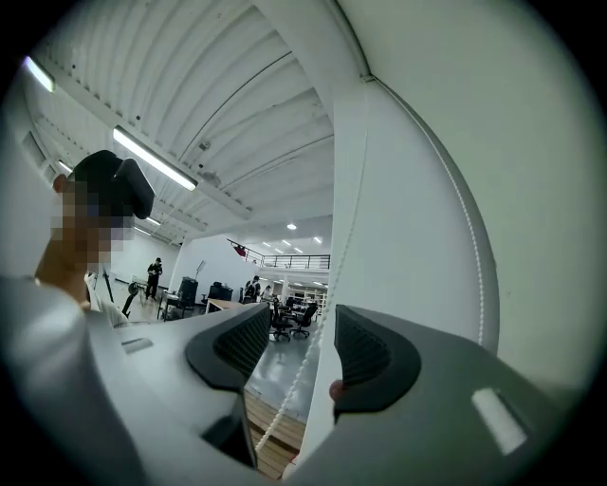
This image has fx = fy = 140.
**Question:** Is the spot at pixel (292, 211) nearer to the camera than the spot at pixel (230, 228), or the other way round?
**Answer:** The spot at pixel (292, 211).

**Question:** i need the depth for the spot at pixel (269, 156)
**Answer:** 1.28m.

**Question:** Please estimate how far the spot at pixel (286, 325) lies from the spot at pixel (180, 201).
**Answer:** 3.62m.

